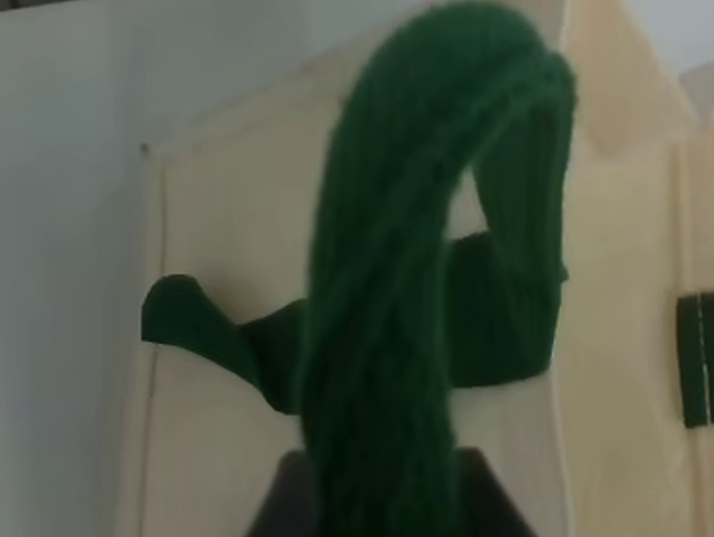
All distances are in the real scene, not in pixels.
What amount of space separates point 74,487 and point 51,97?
0.536 feet

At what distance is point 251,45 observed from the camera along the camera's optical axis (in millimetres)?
513

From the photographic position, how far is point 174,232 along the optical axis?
469 millimetres

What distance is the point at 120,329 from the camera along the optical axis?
47.9 cm

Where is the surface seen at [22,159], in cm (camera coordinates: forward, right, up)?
(49.0, -14.0, 4.6)

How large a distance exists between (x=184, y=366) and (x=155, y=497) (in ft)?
0.172

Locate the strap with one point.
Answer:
(406, 282)

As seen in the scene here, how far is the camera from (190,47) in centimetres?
50.9

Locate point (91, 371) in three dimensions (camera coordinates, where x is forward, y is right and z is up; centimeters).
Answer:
(47.5, -10.7, -4.2)

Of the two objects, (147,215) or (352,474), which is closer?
(352,474)

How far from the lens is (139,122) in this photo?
0.499m

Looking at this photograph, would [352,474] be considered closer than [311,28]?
Yes

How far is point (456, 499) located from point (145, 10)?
0.439 m

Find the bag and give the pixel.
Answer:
(628,420)

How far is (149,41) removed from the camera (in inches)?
20.00

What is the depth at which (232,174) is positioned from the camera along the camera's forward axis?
45.5 cm

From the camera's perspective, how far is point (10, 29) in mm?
502
